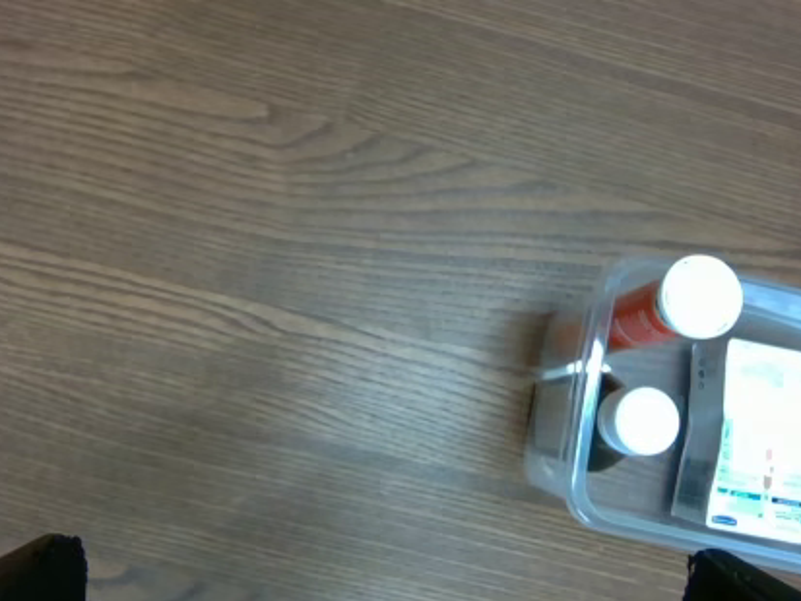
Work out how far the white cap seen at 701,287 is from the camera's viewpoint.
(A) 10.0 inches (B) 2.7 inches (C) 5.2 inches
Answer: A
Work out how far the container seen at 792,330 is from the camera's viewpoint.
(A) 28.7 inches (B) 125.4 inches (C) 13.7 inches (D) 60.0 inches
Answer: C
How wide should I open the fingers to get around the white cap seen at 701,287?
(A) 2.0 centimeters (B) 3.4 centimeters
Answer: B
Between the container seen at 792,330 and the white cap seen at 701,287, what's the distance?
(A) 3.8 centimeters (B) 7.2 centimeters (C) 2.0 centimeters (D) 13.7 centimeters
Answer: D
